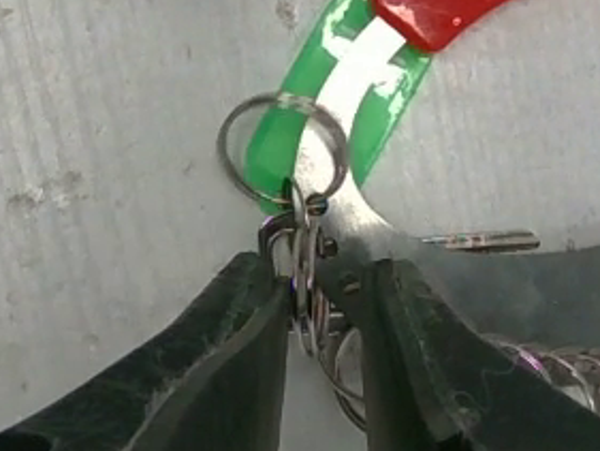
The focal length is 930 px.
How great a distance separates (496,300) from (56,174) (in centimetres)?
8.6

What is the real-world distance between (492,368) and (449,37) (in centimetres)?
9.0

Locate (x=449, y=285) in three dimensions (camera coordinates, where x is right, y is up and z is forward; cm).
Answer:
(2.8, -1.1, 17.5)

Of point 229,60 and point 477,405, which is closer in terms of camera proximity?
point 477,405

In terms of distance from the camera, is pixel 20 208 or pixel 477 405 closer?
pixel 477 405

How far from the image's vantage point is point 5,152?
0.17 m

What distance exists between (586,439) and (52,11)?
131 millimetres

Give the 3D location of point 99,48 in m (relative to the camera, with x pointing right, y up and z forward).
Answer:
(-0.037, 0.033, 0.172)

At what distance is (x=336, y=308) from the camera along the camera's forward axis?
17.5cm

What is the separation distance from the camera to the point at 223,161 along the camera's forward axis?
0.17 meters

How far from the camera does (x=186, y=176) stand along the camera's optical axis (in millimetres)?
174

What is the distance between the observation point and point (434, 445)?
0.259 ft

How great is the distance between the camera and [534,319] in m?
0.18

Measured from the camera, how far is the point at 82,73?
172 millimetres

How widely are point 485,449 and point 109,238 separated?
11.6 cm

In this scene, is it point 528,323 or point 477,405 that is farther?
point 528,323

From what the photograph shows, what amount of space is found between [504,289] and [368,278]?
0.03 metres

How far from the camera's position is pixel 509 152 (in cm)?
17.5

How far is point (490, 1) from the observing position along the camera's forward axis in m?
0.17

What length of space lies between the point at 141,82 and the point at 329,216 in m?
0.04

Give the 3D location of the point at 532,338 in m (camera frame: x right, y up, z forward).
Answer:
(0.044, -0.021, 0.176)
